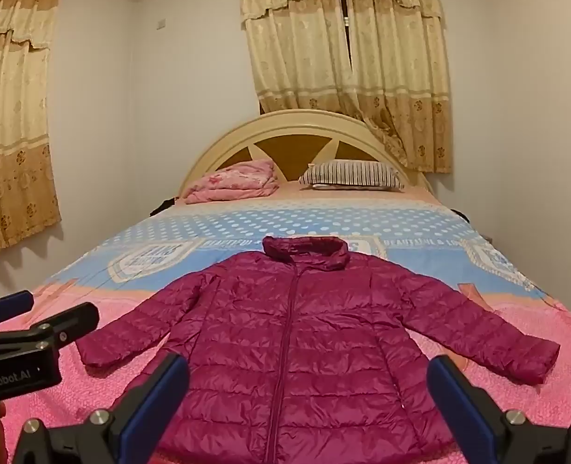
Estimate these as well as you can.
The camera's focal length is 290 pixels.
The surface at 393,132 lies at roughly 185.6 cm from the camera.
Given the surface at 250,189 and the surface at 268,291, the farther one from the lens is the surface at 250,189.
The depth at the surface at 436,451 is 21.0 cm.
Seen from the camera, the surface at 319,394 lies at a depth of 30.6 cm.
